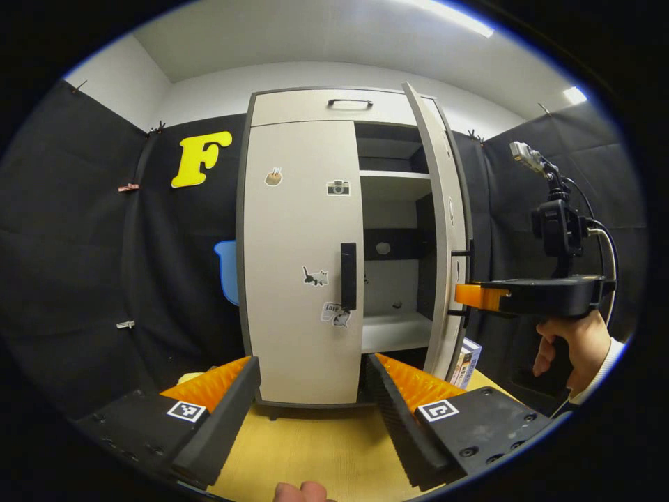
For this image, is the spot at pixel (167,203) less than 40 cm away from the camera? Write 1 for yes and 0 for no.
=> 0
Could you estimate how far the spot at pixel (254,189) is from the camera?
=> 45 cm
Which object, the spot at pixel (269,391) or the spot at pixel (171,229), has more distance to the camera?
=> the spot at pixel (171,229)
